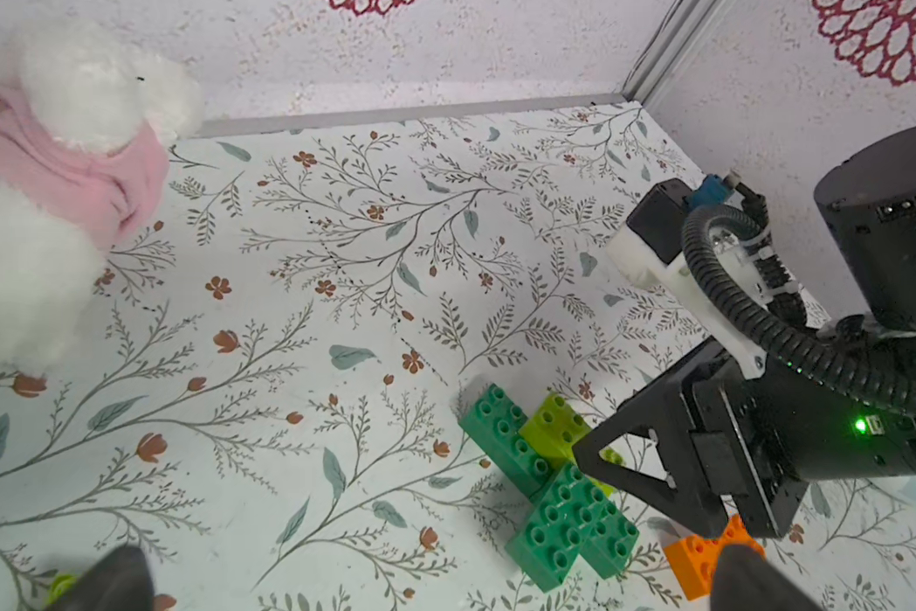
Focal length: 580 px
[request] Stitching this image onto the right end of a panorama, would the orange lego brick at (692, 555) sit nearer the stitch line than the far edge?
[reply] no
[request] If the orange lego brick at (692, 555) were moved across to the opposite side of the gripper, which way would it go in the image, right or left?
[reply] left
